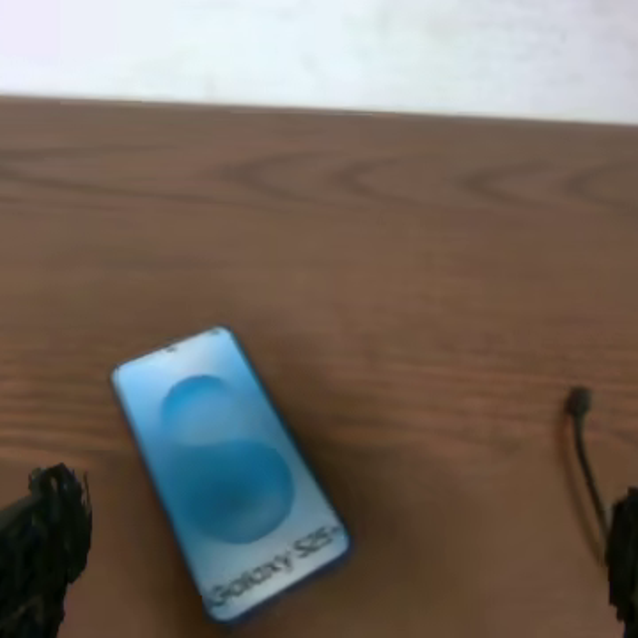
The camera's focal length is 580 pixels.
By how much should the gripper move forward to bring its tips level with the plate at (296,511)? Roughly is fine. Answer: Not in frame.
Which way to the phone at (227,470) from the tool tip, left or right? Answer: Left.
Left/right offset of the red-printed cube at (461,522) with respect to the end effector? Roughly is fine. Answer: Red-printed cube not found.
